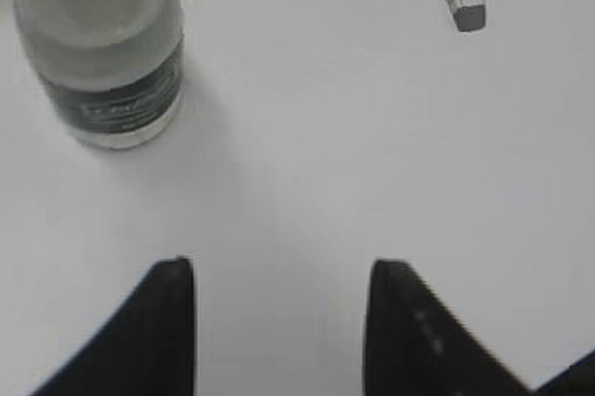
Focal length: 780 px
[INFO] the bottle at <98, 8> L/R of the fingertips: left
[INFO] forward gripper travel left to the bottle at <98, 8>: 6 inches
